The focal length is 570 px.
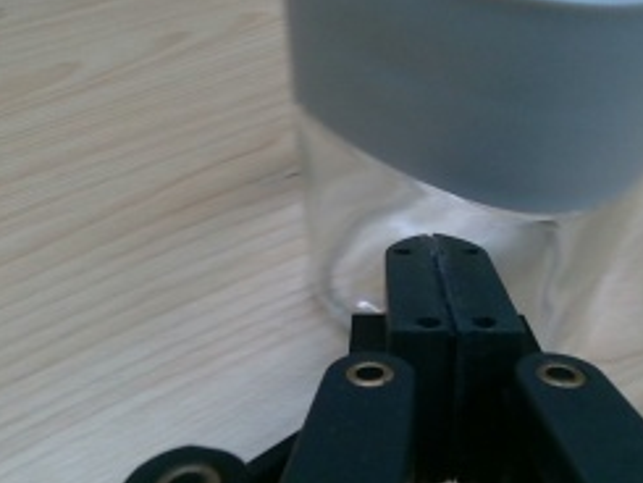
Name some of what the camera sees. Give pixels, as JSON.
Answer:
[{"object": "jar", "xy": [502, 106]}]

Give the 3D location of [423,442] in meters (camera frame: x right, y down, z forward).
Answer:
(0.015, 0.030, 0.083)

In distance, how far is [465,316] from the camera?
8.5 cm

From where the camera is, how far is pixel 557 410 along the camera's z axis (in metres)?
0.063

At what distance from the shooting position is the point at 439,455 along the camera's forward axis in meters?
0.084

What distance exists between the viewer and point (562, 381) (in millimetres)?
70

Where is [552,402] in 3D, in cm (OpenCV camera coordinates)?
(2.7, 1.9, 6.5)

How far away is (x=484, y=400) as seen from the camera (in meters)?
0.081

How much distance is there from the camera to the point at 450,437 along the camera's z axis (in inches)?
3.29

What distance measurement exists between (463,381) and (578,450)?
2.5 centimetres

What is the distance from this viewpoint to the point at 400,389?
70 millimetres

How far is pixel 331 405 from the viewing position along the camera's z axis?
0.222 ft
